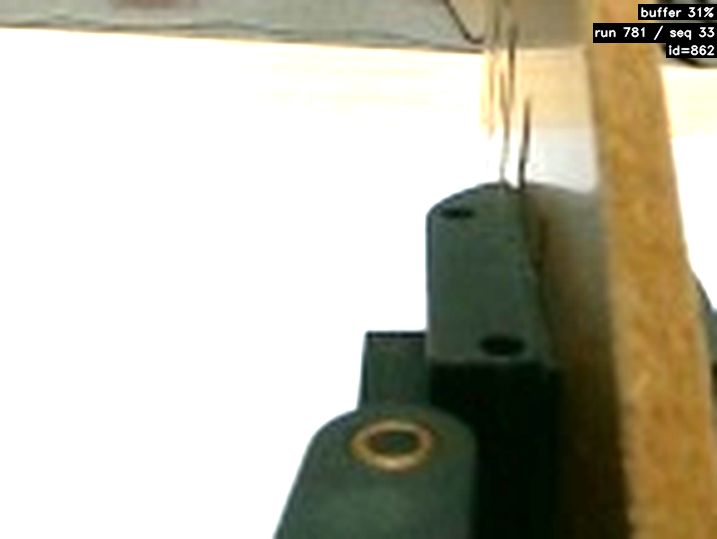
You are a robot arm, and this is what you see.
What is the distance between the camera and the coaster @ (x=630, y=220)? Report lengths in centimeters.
6.4 centimeters
